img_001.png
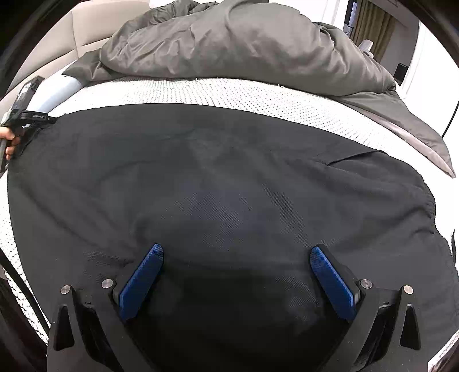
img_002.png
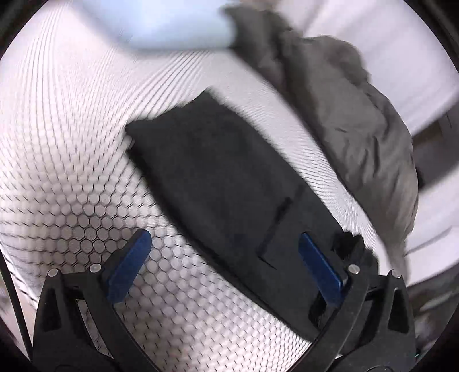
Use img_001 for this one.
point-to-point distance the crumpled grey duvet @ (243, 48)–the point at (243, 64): 4.3 cm
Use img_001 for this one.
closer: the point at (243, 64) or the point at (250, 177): The point at (250, 177)
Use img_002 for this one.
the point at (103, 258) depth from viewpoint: 11.0 cm
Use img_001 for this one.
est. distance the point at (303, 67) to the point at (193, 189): 40.8 cm
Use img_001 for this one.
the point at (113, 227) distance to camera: 11.9 cm
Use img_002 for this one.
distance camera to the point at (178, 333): 11.1 cm
